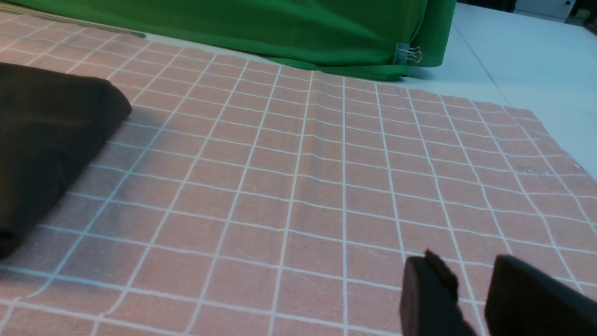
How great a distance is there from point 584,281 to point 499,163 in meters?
0.169

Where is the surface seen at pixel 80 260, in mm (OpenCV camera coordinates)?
(-149, 60, 291)

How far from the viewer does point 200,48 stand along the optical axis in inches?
24.85

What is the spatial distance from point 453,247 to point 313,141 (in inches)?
7.25

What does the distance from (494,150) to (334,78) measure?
0.237 metres

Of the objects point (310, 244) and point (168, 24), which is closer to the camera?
point (310, 244)

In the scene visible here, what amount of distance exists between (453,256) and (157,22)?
1.726 ft

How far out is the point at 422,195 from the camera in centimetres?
41.3

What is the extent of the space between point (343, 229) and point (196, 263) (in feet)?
0.410

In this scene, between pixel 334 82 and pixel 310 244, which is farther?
pixel 334 82

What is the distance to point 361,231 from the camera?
0.360m

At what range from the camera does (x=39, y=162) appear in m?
0.304

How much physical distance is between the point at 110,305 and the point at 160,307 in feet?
0.098

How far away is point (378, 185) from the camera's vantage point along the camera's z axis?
41.8cm

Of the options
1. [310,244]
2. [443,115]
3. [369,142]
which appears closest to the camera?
[310,244]

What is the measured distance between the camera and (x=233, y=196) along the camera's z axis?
37.1 cm

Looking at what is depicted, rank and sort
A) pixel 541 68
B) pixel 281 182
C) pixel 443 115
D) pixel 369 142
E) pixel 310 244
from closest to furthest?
1. pixel 310 244
2. pixel 281 182
3. pixel 369 142
4. pixel 443 115
5. pixel 541 68

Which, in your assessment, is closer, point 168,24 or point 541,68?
point 168,24

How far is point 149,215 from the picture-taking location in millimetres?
336

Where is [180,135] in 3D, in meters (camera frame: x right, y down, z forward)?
(-0.121, -0.039, 0.434)

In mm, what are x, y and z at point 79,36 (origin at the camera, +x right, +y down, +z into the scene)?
(-304, -189, 588)

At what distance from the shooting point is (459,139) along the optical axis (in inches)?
20.42

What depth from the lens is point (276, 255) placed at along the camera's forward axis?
325 millimetres
